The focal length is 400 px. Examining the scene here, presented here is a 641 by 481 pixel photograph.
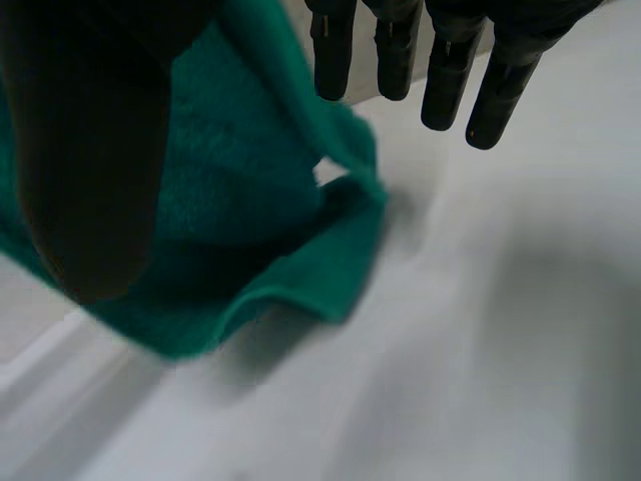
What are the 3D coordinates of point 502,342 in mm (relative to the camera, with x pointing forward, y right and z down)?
(194, 92, 52)

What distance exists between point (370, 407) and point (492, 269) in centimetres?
10.7

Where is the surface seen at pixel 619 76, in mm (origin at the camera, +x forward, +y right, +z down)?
(339, 262, -139)

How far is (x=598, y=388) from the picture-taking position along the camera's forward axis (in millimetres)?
160

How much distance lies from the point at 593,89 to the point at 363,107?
434mm

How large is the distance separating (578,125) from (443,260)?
16.3 centimetres

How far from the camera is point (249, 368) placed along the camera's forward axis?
0.270 metres

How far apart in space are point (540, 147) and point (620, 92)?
0.088m

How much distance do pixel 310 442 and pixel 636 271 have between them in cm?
18.2

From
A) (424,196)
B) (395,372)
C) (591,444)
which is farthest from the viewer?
(424,196)

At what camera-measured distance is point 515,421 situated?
0.543 ft

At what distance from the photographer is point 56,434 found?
330 millimetres

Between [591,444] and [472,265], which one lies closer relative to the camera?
[591,444]

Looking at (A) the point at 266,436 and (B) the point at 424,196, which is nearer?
(A) the point at 266,436

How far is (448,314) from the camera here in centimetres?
22.2

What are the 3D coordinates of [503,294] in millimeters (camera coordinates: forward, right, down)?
(214, 101, 31)

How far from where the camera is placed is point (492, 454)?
0.527ft

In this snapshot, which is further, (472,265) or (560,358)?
(472,265)

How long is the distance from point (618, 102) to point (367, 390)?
0.297m

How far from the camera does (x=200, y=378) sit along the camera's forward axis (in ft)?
0.944

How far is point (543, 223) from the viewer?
0.241 m

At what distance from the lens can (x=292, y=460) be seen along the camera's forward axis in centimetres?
20.3

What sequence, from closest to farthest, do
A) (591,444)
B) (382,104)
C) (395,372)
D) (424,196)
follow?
(591,444) < (395,372) < (424,196) < (382,104)
